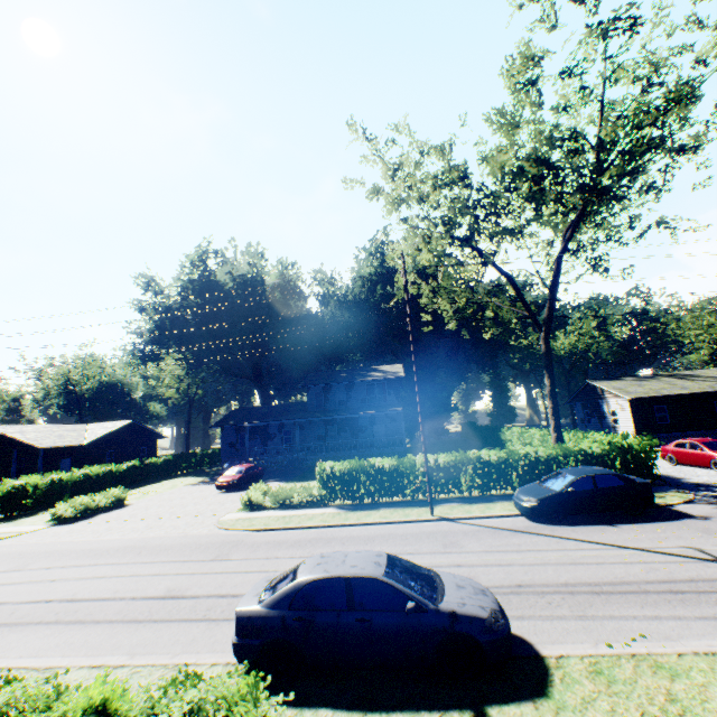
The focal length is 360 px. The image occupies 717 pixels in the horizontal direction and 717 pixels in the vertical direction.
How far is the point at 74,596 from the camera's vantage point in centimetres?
1040

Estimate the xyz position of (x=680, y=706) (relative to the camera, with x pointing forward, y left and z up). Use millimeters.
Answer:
(4895, -4397, -4749)

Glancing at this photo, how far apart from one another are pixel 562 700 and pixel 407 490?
49.1 feet

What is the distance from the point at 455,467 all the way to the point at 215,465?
139 feet

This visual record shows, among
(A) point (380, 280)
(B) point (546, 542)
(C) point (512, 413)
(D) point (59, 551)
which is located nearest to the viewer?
(B) point (546, 542)

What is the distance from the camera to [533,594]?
27.5ft

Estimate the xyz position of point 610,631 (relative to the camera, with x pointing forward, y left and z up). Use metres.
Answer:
(6.80, -4.77, -5.18)

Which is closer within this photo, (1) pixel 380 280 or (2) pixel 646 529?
(2) pixel 646 529

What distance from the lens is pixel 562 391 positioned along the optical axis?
76250mm

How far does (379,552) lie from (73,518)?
74.1 ft

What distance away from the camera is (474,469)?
18.5 metres

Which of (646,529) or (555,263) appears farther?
(555,263)

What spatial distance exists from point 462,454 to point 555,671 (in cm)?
1322

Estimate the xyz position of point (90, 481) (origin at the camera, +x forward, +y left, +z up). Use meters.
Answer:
(30.56, 22.87, -10.46)

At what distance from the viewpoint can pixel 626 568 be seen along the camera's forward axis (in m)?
9.24

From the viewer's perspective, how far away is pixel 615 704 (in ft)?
16.5

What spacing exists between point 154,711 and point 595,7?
22979mm

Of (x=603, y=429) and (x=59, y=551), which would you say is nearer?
(x=59, y=551)

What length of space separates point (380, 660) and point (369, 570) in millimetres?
1286

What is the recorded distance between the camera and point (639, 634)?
6598 millimetres

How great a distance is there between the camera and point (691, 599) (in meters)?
7.60

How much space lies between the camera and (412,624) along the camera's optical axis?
5949 mm

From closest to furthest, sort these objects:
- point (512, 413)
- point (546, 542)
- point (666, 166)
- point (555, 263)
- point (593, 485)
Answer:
point (546, 542) < point (593, 485) < point (666, 166) < point (555, 263) < point (512, 413)
